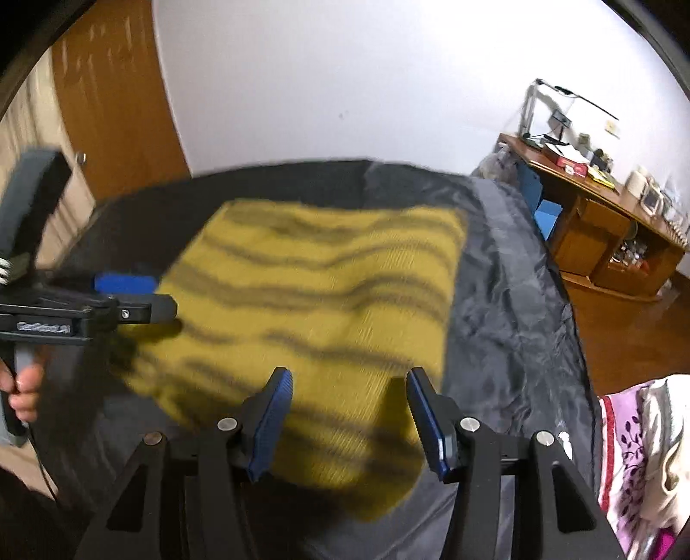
1. Work out how far the spot at (x=382, y=140) is from the camera's viewpoint. Answer in a sentence.
The spot at (x=382, y=140) has a depth from the camera of 1.46m.
2. Tell me the distance between the camera and the spot at (x=237, y=449). Answer in a sentence.
The z-distance from the camera to the spot at (x=237, y=449) is 0.07m.
3. Compared to the spot at (x=458, y=402), how much farther from the lens is the spot at (x=233, y=154)? Answer in a sentence.
In this image, the spot at (x=233, y=154) is behind the spot at (x=458, y=402) by roughly 1.34m.
